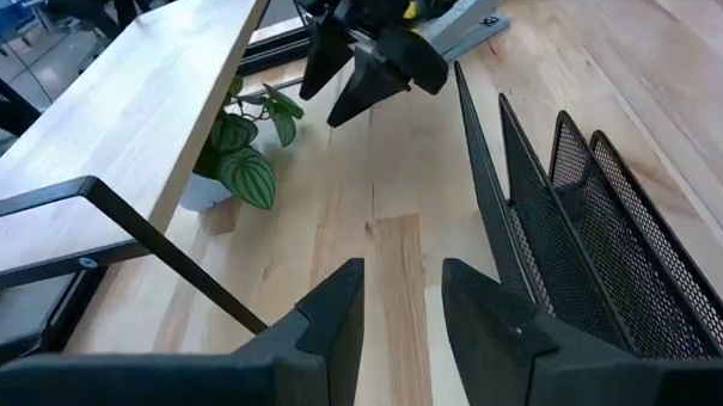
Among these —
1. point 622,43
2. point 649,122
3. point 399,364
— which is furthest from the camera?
point 622,43

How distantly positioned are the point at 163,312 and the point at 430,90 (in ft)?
0.998

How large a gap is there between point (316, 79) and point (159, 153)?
21.4cm

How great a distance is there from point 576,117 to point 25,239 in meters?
0.402

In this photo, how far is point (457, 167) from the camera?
34.4 cm

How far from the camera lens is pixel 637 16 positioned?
0.400 metres

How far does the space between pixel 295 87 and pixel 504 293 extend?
19.99 inches

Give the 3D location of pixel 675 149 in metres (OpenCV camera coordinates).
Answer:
(0.236, -0.040, 0.284)

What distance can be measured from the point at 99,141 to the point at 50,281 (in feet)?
0.739

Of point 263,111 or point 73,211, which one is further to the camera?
point 263,111

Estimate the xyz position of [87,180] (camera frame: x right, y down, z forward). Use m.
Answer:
(-0.111, -0.009, 0.157)

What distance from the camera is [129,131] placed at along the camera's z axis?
26.1 centimetres

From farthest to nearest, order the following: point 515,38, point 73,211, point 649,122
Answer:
point 515,38, point 649,122, point 73,211

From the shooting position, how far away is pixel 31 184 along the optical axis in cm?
26.2

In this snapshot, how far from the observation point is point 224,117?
0.366 m

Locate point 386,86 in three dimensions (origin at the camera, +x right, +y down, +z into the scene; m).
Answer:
(0.023, -0.105, 0.349)

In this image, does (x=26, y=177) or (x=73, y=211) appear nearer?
(x=73, y=211)

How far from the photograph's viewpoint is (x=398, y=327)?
0.265 meters

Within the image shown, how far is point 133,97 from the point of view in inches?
11.98

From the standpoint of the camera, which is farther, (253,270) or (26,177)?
(253,270)

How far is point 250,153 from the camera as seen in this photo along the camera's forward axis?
0.359 metres

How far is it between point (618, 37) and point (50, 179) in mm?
509

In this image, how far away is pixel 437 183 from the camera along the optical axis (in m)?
0.340
